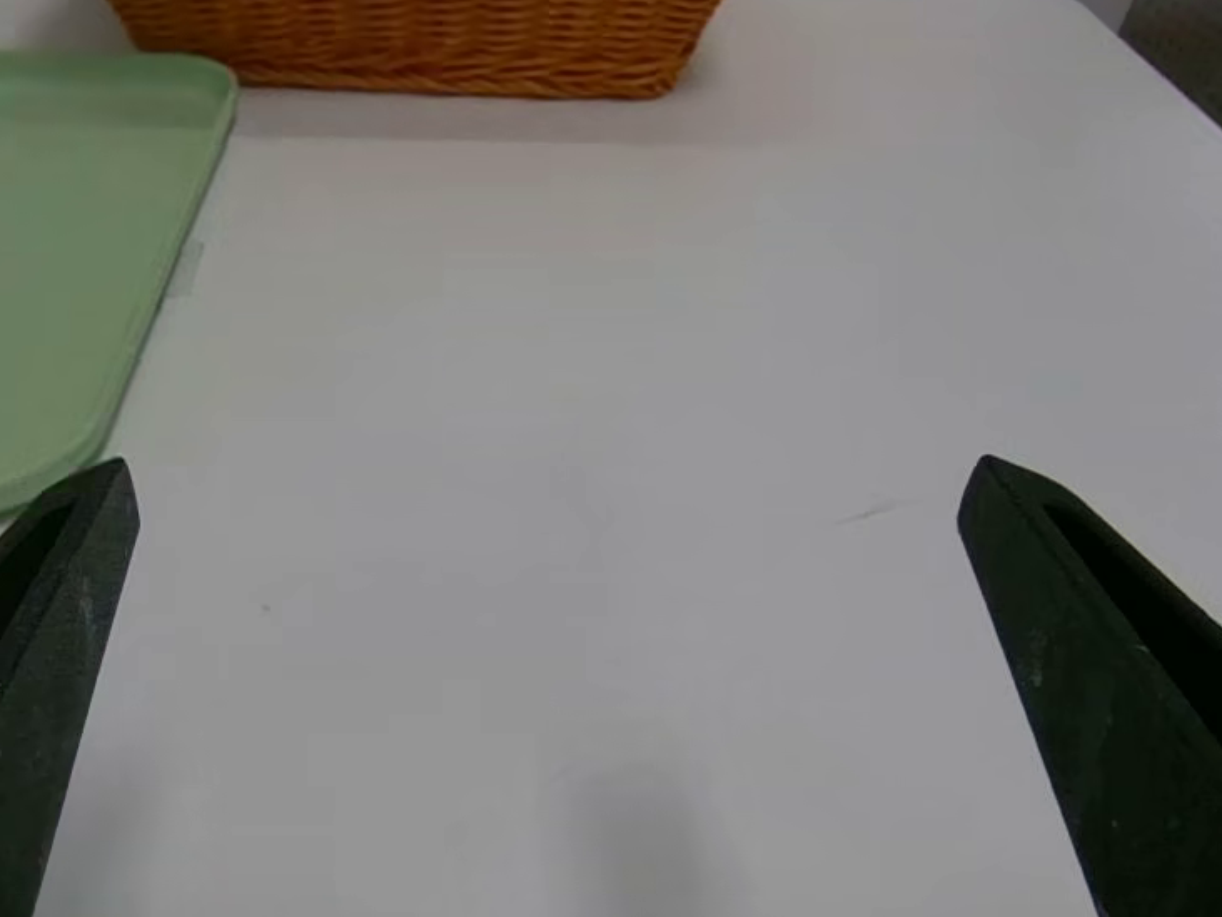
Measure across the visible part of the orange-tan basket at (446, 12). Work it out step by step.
Physical size ≈ 23.1 cm
Edges: (119, 15), (710, 15)
Size in the image = 710 − 119 = 591 px
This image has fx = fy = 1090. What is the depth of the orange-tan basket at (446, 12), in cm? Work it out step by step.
Distance = focal length × physical size ÷ size in the image = 1090 × 23.1 ÷ 591 = 42.6 cm
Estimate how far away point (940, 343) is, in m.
0.327
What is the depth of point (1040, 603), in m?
0.102
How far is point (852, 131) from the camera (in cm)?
43.2
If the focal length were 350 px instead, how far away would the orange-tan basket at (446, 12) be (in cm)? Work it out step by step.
Distance = focal length × physical size ÷ size in the image = 350 × 23.1 ÷ 591 = 13.7 cm
